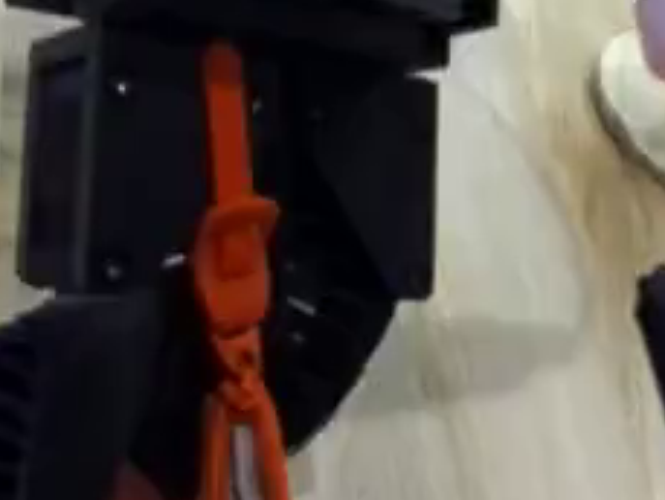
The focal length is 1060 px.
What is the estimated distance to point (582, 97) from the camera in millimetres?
490

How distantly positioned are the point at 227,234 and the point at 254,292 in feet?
0.047

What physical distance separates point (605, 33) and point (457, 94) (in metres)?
0.117

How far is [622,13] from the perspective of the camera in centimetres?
54.3

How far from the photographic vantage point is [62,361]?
6.33 inches

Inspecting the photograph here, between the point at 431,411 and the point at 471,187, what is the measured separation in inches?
4.21

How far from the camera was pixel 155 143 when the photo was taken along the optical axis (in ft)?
0.690

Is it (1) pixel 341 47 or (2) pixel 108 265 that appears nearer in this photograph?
(2) pixel 108 265

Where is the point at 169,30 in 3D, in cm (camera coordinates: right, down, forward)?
(-3.2, -4.4, 21.2)

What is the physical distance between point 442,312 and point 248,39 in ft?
0.624

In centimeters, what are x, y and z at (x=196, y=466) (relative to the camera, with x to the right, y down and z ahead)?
(-2.9, 4.7, 23.3)

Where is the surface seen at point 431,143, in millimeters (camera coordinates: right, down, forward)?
(24, -25, 250)

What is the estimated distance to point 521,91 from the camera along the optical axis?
47.6cm

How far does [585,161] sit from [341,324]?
0.252 m

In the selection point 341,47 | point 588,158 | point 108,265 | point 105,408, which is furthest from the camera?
point 588,158

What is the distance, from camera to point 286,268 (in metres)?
0.240

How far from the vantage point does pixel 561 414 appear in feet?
1.256

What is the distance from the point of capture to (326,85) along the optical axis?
233 mm

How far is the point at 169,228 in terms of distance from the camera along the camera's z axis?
21.1 centimetres

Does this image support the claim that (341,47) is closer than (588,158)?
Yes

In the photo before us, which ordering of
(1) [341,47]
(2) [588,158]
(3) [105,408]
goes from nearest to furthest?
1. (3) [105,408]
2. (1) [341,47]
3. (2) [588,158]

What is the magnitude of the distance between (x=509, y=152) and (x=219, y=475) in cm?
26.3

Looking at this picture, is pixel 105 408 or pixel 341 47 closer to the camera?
pixel 105 408
